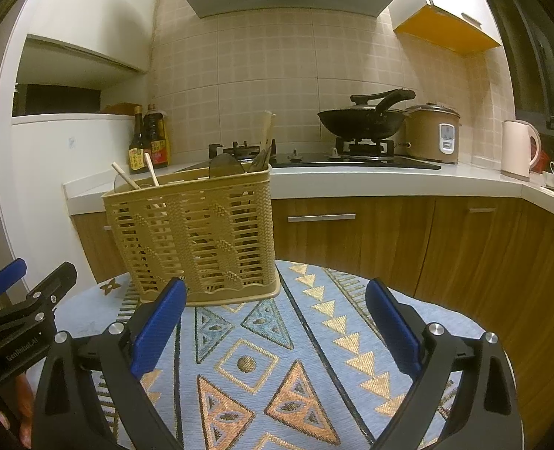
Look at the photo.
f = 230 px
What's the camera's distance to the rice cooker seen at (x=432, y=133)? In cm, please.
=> 71.0 cm
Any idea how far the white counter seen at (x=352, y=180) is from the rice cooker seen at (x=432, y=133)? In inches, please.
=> 24.4 in
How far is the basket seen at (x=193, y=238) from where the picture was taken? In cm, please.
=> 21.8 cm
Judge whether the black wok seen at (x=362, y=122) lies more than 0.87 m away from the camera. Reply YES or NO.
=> NO
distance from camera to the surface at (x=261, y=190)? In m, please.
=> 0.210 m
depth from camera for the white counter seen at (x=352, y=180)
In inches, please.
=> 17.1 in
